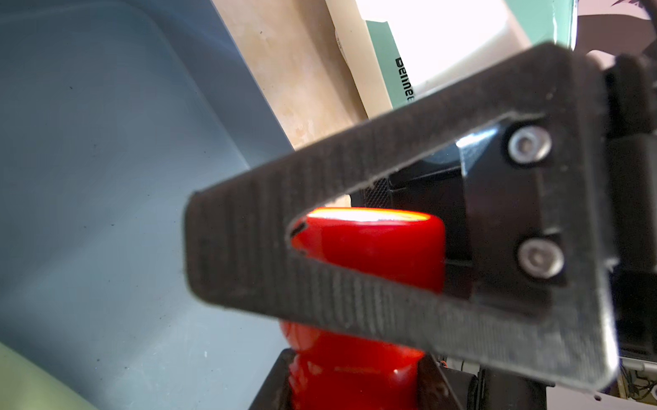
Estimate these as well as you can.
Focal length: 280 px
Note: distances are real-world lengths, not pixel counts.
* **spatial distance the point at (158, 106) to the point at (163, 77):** 0.7 in
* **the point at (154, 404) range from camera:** 6.0 in
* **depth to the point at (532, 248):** 2.3 in
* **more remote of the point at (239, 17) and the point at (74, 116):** the point at (239, 17)
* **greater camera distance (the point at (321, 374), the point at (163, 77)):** the point at (163, 77)
